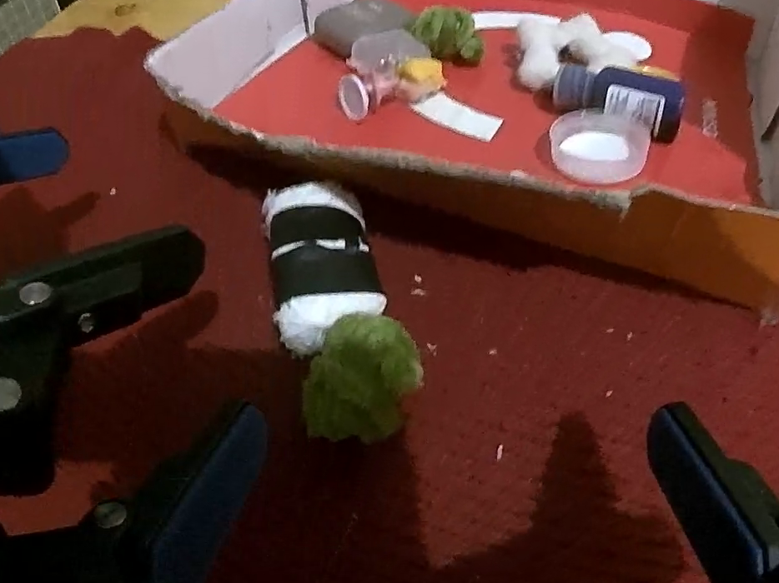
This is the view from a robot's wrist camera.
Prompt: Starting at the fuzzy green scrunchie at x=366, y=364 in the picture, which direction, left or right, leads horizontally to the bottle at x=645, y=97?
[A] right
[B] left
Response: A

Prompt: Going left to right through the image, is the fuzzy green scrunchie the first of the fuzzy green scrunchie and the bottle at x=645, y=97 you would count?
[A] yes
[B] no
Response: A

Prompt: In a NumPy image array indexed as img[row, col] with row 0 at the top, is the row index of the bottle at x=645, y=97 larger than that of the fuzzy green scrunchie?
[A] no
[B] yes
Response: A

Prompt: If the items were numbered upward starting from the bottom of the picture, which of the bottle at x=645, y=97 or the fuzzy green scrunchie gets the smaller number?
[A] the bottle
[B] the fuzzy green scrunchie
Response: B

